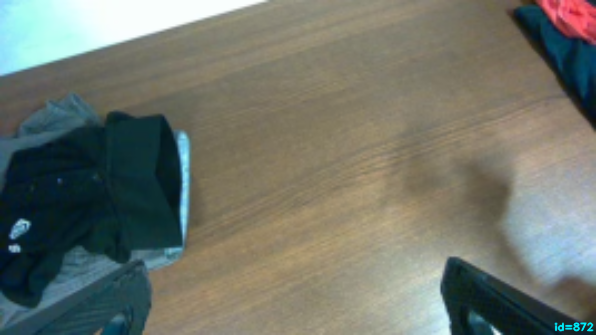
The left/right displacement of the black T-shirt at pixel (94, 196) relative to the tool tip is 247 mm left.
